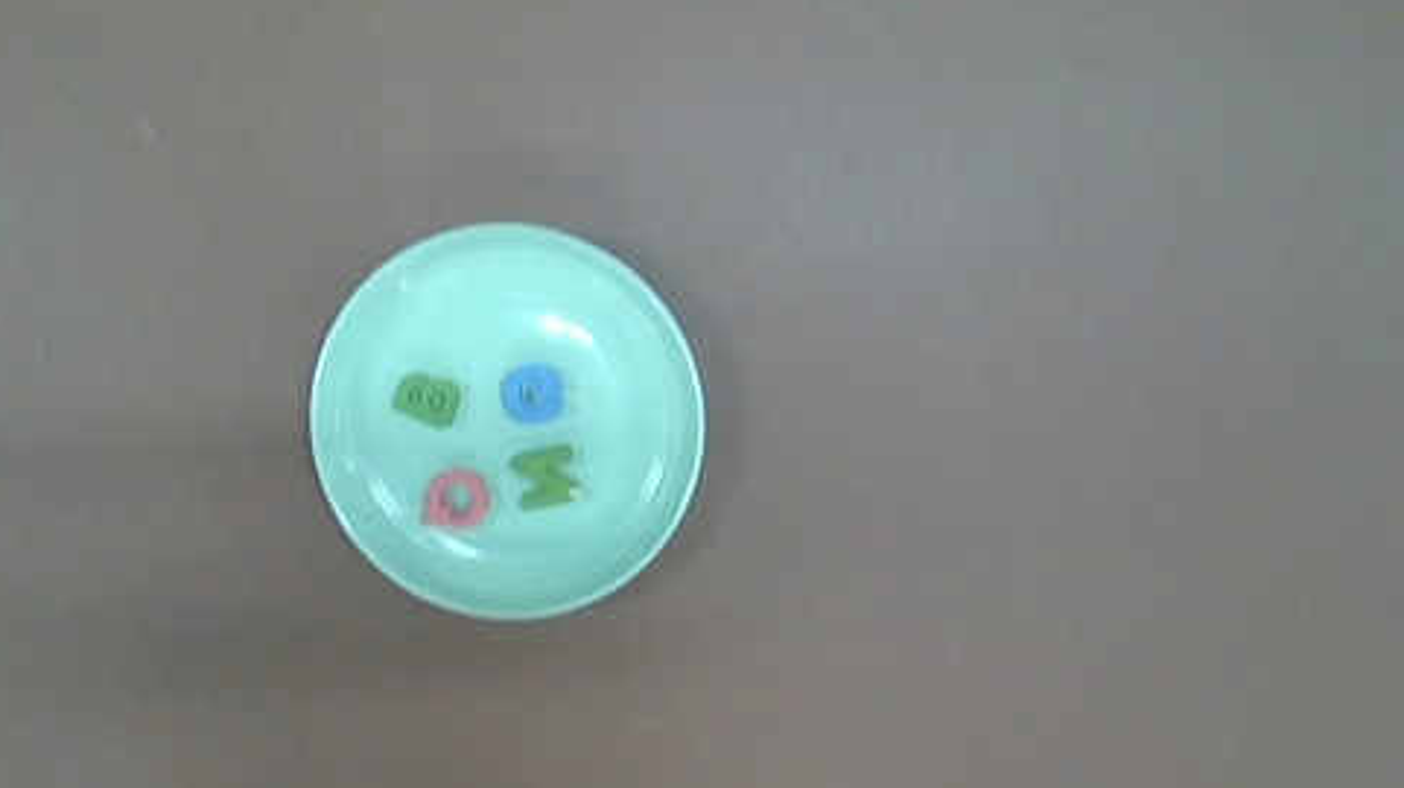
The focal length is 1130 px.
The real width of the green plate located at (506, 415) is roughly 20 centimeters.
The estimated depth of the green plate located at (506, 415) from the camera is 59 centimeters.
